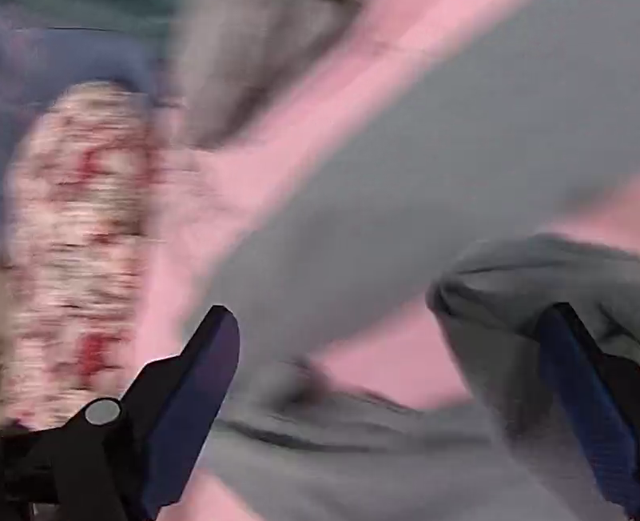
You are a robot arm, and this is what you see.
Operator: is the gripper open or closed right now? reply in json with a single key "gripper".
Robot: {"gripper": "open"}
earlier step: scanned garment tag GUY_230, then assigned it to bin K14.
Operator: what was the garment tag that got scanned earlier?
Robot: the scanned garment tag was GUY_230.
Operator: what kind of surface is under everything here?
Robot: it's a soft-looking pink surface, like a sheet or blanket.
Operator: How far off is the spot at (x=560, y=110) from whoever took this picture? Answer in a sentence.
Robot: I'd estimate 193 mm.
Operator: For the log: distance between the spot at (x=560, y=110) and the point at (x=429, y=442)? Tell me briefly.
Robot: roughly 164 mm
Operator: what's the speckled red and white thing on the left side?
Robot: it looks like a bundled piece of patterned fabric.
